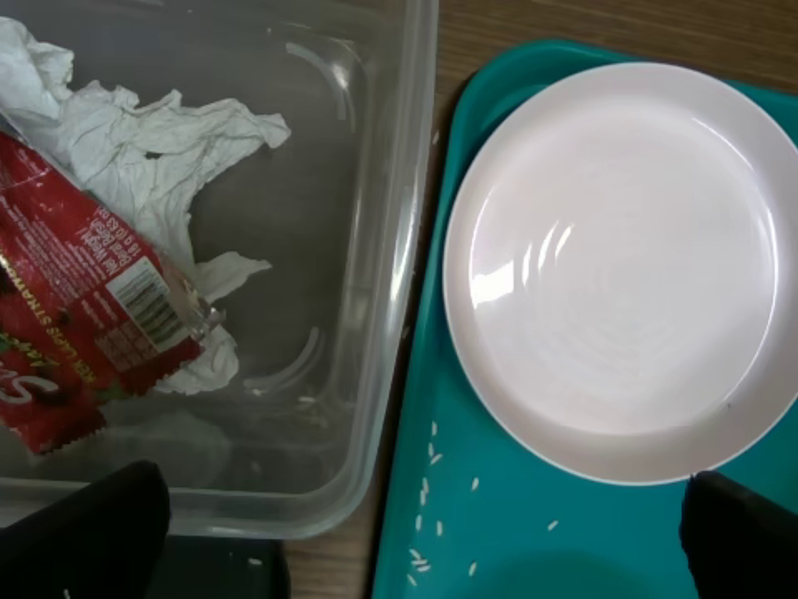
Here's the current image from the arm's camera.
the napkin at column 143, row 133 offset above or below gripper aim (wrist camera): 4.2 cm up
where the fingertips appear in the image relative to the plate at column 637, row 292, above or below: Below
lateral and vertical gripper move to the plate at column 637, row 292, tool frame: 10.2 cm to the right, then 3.8 cm down
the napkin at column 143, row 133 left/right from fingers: 10.1 cm to the left
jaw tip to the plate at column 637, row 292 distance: 19.8 cm
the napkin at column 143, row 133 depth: 19.2 cm
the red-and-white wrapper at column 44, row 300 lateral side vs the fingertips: Left
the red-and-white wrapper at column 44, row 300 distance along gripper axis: 8.9 cm
